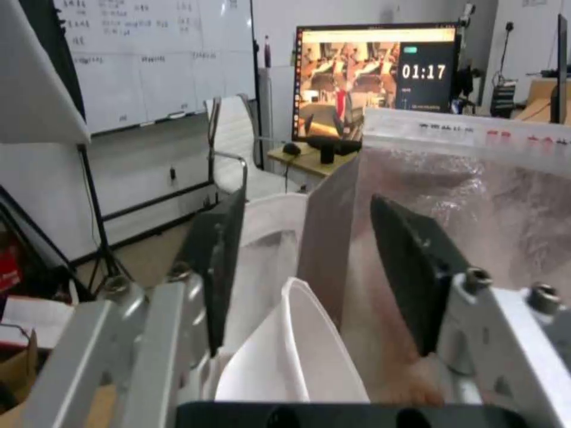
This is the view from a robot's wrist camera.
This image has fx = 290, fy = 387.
### Figure out whether the spot at pixel x=202, y=105 or the monitor at x=375, y=78 is nearer the camera.
A: the spot at pixel x=202, y=105
B: the monitor at x=375, y=78
B

### I'm wondering how far the spot at pixel x=22, y=307 is from the monitor at x=375, y=78.
A: 5.17 metres
B: 1.07 metres
C: 1.81 metres
D: 3.06 metres
C

### How far apart, point to point, are the spot at pixel x=320, y=123 and the spot at pixel x=549, y=140?
A: 0.59 metres
B: 0.33 metres
C: 1.05 metres
C

### Give me the range from the camera to the spot at pixel x=320, y=123.
A: 1.28 metres
B: 1.92 metres
A

### Could you tell me how far apart the spot at pixel x=325, y=53 and the spot at pixel x=258, y=126 really are?
A: 3.61 metres
B: 2.12 metres
B

### am i right that the spot at pixel x=258, y=126 is further from camera than the spot at pixel x=325, y=53
A: Yes
B: No
A

### which one closer to camera, the spot at pixel x=549, y=140 or the spot at pixel x=22, y=307?
A: the spot at pixel x=22, y=307
B: the spot at pixel x=549, y=140
B

### What distance is the spot at pixel x=154, y=207 from the camera at?
A: 1.63 metres
B: 2.73 metres
B

